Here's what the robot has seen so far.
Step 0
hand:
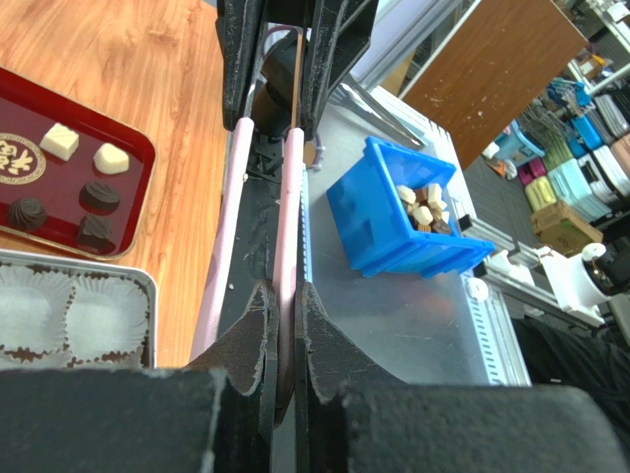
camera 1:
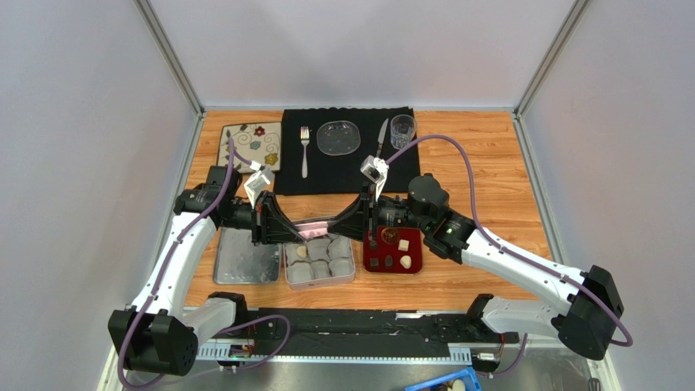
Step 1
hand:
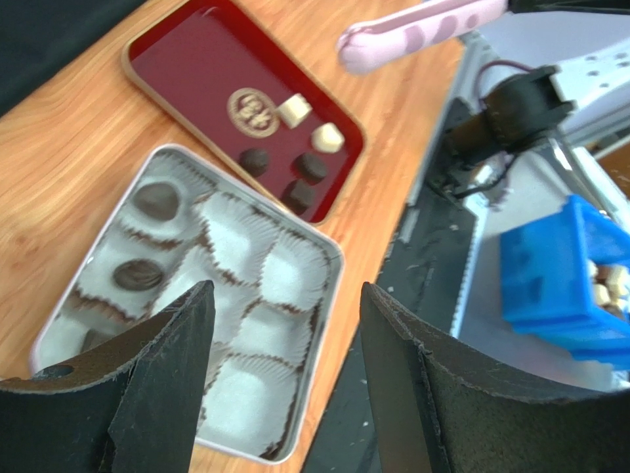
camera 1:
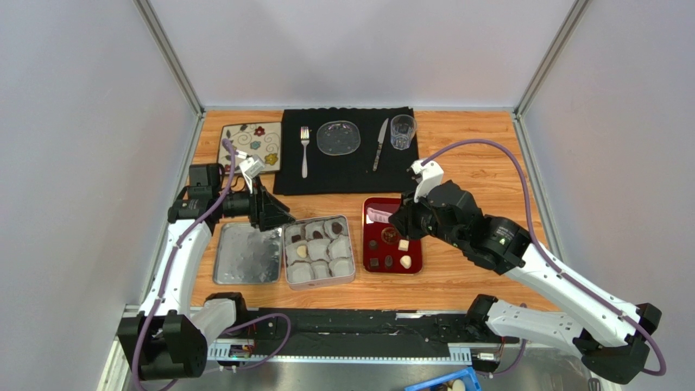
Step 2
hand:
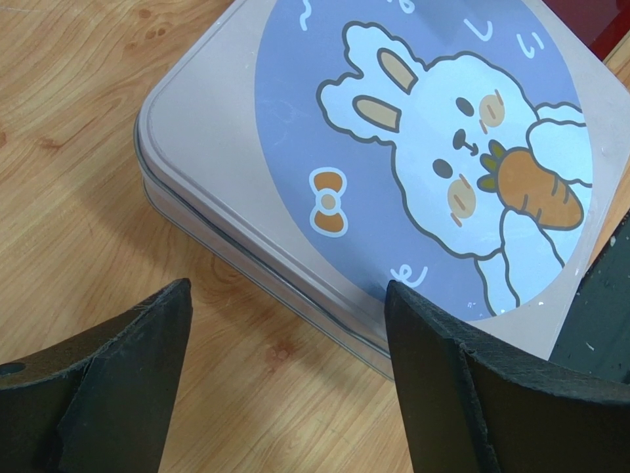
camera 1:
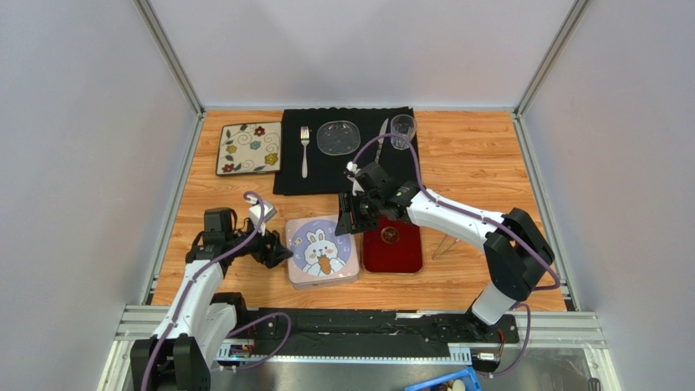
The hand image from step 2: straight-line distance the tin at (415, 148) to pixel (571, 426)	132 mm
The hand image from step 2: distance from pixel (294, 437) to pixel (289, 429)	5 mm
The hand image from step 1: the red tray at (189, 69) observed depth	406 mm
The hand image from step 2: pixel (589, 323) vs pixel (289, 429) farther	pixel (589, 323)
